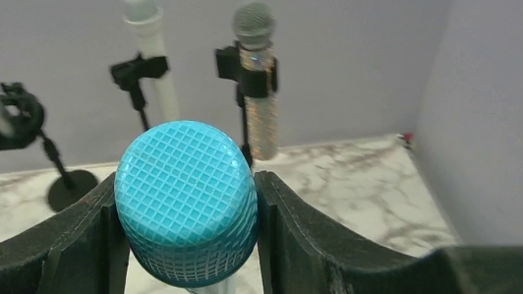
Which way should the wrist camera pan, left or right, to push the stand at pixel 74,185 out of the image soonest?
right

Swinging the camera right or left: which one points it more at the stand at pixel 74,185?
left

